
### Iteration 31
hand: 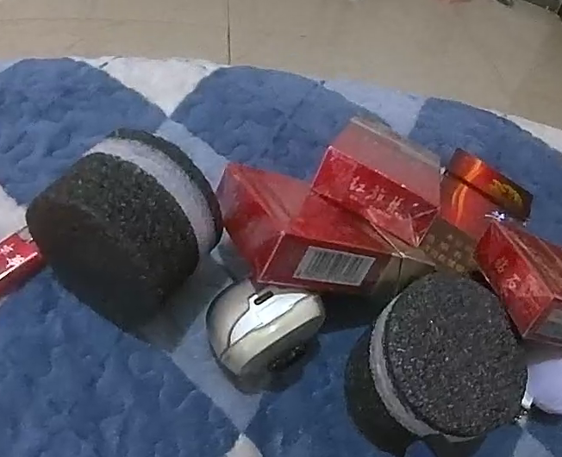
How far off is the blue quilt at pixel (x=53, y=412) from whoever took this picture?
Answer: Depth: 18.3 centimetres.
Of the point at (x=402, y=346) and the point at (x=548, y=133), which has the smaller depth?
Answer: It looks like the point at (x=402, y=346) is nearer.
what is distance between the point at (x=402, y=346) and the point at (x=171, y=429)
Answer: approx 9.2 centimetres

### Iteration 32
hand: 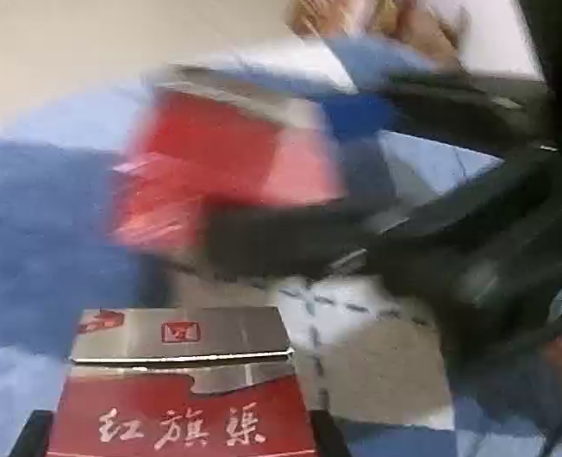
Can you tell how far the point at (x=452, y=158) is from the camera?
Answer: Around 30.8 centimetres.
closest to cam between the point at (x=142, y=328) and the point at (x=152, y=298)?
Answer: That would be the point at (x=142, y=328).
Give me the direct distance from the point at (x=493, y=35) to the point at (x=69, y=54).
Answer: My estimate is 103.0 centimetres.
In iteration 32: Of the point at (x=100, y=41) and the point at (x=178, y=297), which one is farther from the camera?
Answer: the point at (x=100, y=41)

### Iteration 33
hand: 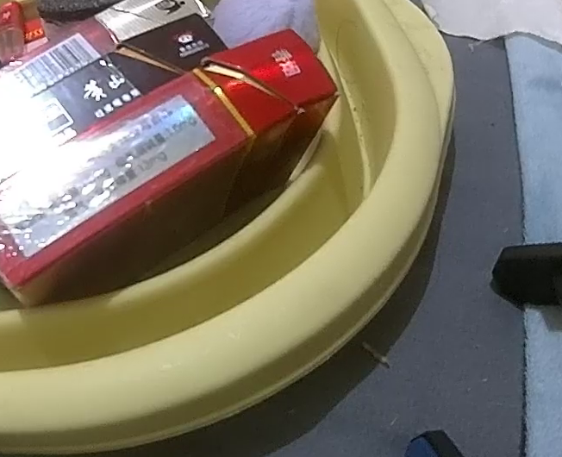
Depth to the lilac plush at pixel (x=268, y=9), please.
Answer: Roughly 14.1 centimetres from the viewpoint.
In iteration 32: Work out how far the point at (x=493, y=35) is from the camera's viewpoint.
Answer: Around 122.2 centimetres.
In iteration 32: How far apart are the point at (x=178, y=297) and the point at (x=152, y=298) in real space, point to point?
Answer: Looks like 1.0 centimetres.
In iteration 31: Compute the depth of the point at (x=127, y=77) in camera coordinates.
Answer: Its depth is about 30.3 centimetres.
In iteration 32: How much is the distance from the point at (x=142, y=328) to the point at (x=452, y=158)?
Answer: Approximately 23.9 centimetres.
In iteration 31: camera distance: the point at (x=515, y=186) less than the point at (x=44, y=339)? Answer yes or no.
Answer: No.
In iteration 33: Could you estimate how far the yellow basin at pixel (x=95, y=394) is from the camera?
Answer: That's 8.0 centimetres.
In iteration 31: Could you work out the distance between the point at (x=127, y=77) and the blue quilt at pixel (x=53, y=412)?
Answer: Roughly 20.4 centimetres.
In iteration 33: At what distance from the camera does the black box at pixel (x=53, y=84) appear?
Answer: Around 11.3 centimetres.
